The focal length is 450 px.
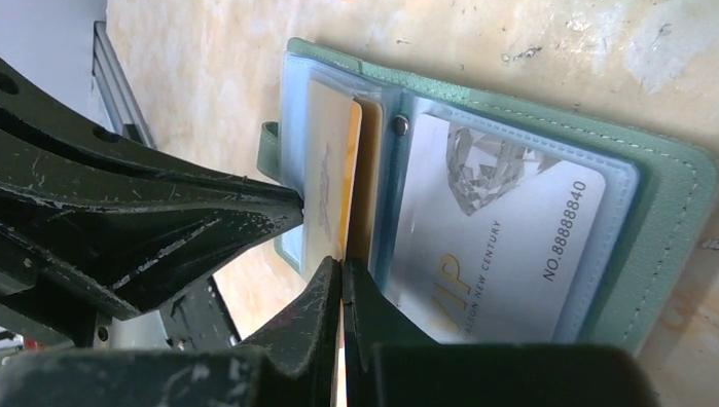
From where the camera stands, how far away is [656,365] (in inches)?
3.84

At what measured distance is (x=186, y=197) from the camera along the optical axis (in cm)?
16.2

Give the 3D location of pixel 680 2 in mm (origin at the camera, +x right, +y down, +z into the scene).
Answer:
(64, -40, 88)

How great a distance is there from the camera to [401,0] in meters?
0.147

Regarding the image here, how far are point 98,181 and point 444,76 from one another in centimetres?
11.8

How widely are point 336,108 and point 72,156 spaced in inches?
3.59

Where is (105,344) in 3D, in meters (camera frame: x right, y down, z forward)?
(-0.103, 0.057, 0.178)

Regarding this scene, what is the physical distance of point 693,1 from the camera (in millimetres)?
87

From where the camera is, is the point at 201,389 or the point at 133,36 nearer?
the point at 201,389

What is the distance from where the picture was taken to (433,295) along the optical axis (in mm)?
135

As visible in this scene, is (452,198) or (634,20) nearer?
(634,20)

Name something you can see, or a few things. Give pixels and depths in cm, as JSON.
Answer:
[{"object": "credit card", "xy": [332, 169], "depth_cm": 15.6}, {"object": "silver card", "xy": [508, 231], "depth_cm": 11.2}]

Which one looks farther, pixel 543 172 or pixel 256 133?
pixel 256 133

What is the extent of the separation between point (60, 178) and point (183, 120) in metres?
0.203

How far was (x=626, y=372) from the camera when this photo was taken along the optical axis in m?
0.033

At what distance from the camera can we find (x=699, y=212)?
0.085 m

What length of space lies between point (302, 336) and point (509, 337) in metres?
0.061

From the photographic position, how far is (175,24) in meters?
0.326
